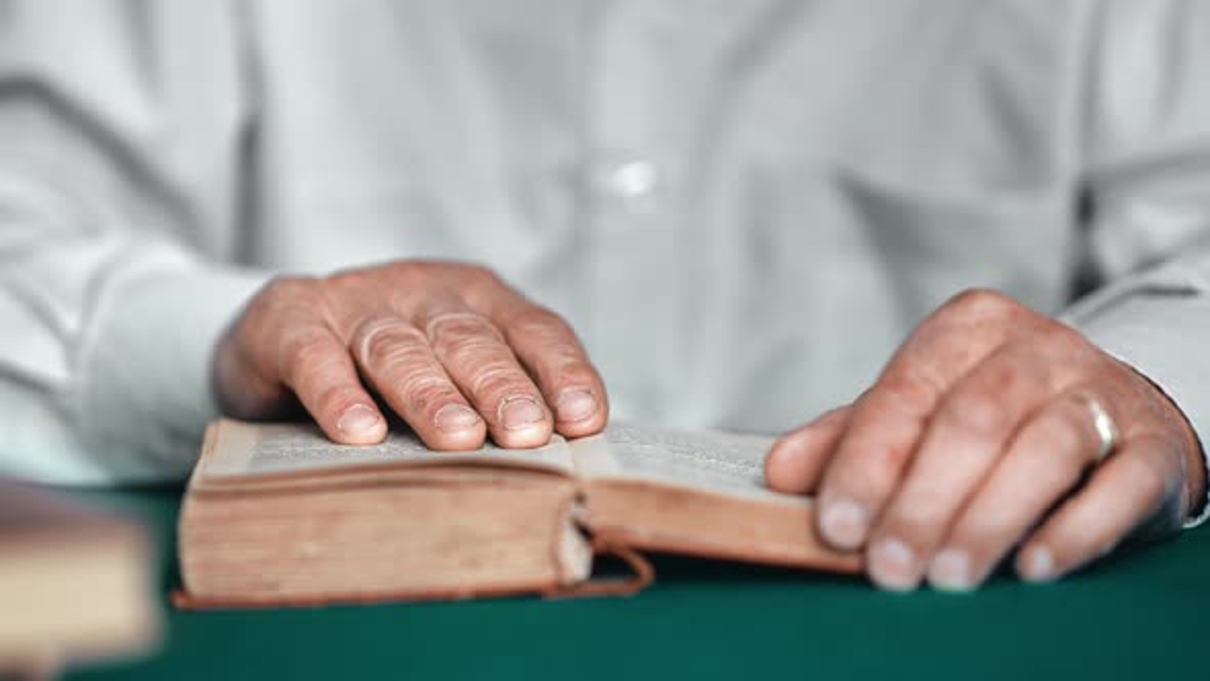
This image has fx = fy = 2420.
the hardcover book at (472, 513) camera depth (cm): 76.6
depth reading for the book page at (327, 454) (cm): 82.0
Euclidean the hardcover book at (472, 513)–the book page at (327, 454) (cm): 7.7
